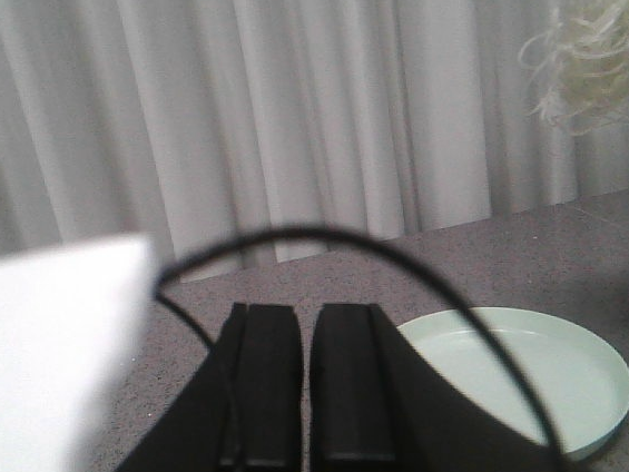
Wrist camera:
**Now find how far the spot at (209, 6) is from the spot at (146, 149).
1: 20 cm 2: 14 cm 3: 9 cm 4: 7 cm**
1

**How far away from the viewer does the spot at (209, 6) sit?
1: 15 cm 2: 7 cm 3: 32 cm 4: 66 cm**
4

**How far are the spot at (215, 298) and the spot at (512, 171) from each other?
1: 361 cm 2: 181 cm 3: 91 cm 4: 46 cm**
4

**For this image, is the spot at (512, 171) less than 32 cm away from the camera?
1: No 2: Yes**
1

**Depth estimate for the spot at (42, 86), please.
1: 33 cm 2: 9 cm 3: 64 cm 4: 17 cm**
3

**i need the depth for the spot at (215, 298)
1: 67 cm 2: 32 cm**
1

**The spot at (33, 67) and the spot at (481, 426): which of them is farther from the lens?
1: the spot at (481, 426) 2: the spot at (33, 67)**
2

